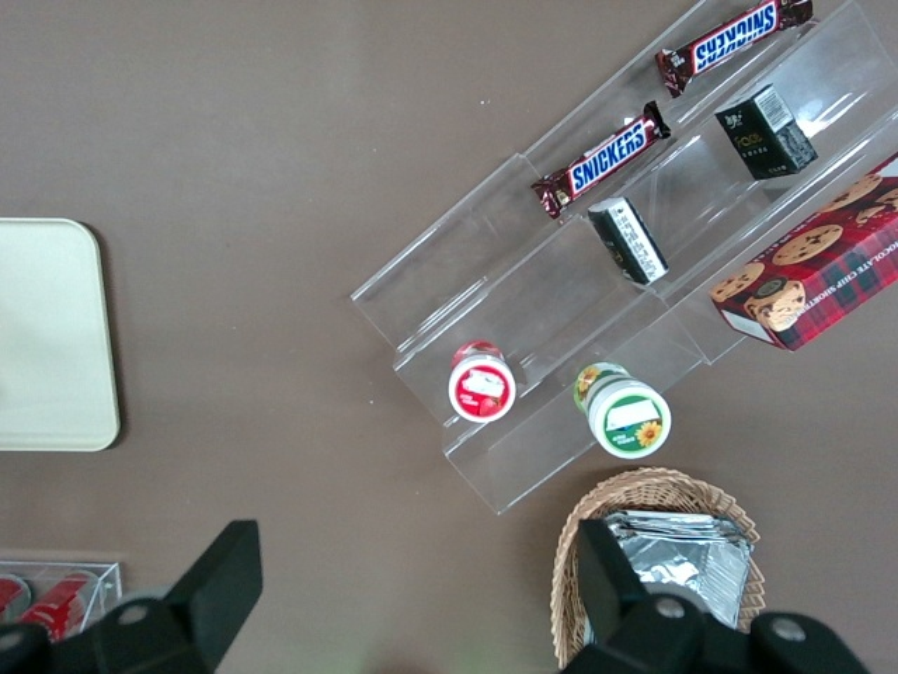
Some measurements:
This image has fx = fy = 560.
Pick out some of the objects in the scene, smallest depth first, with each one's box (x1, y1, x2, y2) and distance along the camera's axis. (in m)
1. white round container: [574, 362, 671, 459]; 0.366 m
2. white round container: [448, 341, 516, 423]; 0.396 m
3. chocolate candy bar: [588, 198, 668, 285]; 0.429 m
4. chocolate candy bar: [530, 101, 671, 218]; 0.500 m
5. clear plastic bin: [394, 3, 898, 423]; 0.575 m
6. clear plastic bin: [443, 295, 706, 513]; 0.576 m
7. silver foil packet: [605, 511, 753, 628]; 0.577 m
8. clear plastic bin: [352, 0, 814, 347]; 0.587 m
9. clear plastic tiered shelf: [352, 0, 898, 513]; 0.589 m
10. wicker basket: [550, 468, 765, 668]; 0.618 m

